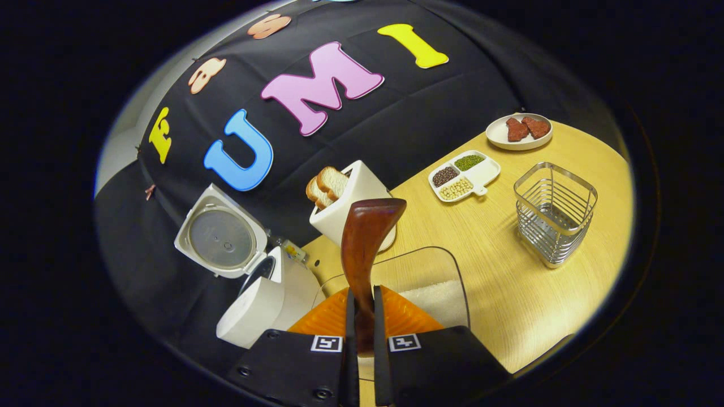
The camera depth at the point at 478,182 is 32.1 cm.
The distance of the point at 255,304 from the point at 302,197 is about 56.9 cm.
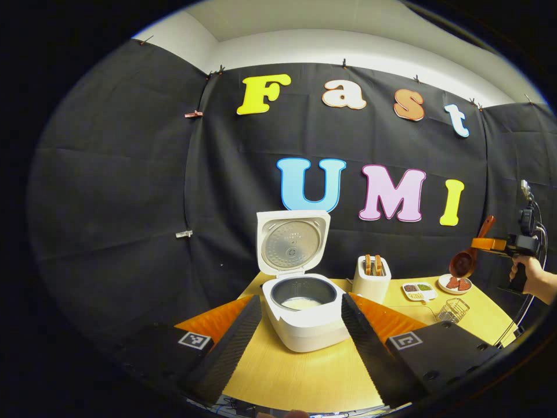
The camera depth at the point at 372,163 is 78.8 cm.
The distance of the point at 274,281 from the point at 214,149 is about 78.2 cm.
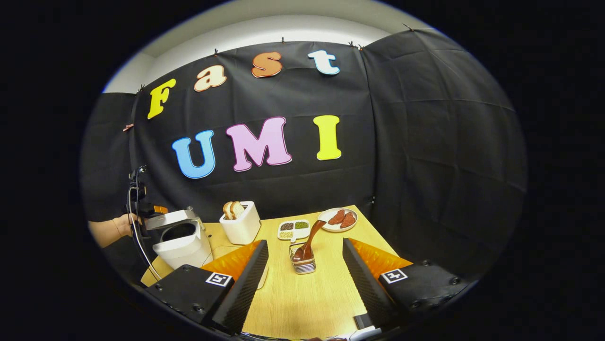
The camera depth at the point at 279,95 is 80.5 cm.
The distance of the point at 225,224 from the point at 279,95 is about 84.9 cm.
